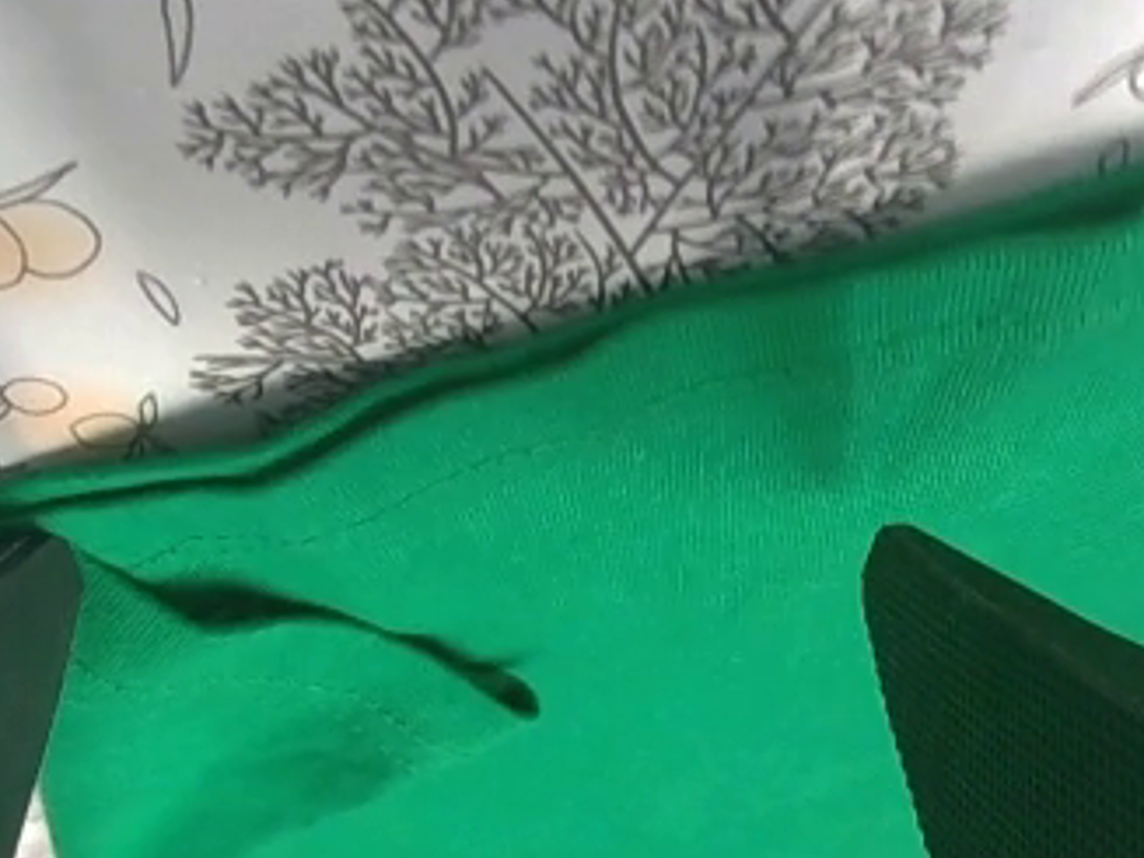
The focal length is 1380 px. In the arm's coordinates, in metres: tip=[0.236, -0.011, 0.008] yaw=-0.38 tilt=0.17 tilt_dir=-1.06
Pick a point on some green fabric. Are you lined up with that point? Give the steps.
Green fabric: pixel (470, 709)
Where the gripper would land: (454, 528)
Offset right in the picture ≈ 0.001 m
Offset up in the picture ≈ -0.051 m
Picture right, in the arm's axes = (cos(yaw), sin(yaw)) = (cos(-0.38), sin(-0.38)) = (0.929, -0.371)
Picture up, in the arm's axes = (-sin(yaw), cos(yaw)) = (0.371, 0.929)
Move = offset right · picture right + offset up · picture up = 0.001 · (0.929, -0.371) + (-0.051) · (0.371, 0.929) = (-0.018, -0.048) m
New position = tip + move = (0.236, -0.011) + (-0.018, -0.048) = (0.218, -0.059) m
Length of the move = √((-0.018)² + (-0.048)²) = 0.051 m
Lined up (within 0.02 m)? 0.051 ≥ 0.02, so no
